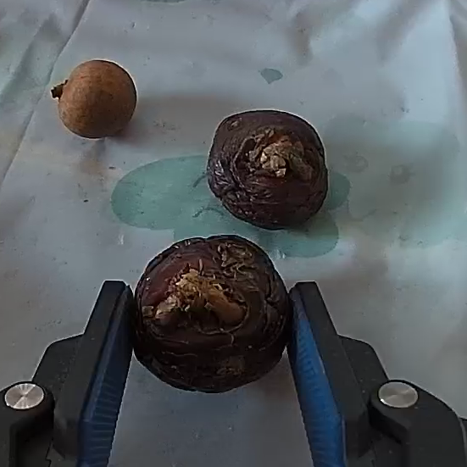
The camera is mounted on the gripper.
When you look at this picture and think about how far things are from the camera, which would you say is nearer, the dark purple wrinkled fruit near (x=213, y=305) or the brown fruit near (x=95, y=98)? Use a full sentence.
Between the brown fruit near (x=95, y=98) and the dark purple wrinkled fruit near (x=213, y=305), the nearer to the camera turns out to be the dark purple wrinkled fruit.
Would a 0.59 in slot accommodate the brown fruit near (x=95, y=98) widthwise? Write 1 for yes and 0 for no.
0
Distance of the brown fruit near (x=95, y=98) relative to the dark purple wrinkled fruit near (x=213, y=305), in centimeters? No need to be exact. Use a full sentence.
The direct distance between the dark purple wrinkled fruit near (x=213, y=305) and the brown fruit near (x=95, y=98) works out to 8 cm.
